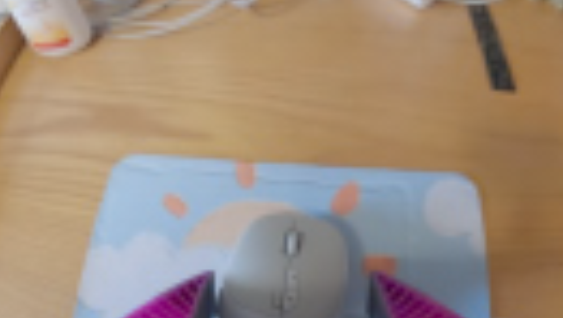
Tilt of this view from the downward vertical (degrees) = 30
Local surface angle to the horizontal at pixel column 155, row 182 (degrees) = 1
